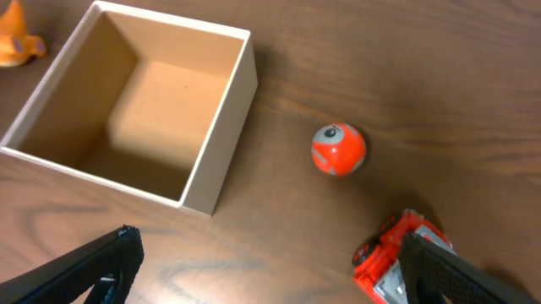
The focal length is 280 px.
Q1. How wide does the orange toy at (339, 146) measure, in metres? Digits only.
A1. 0.056

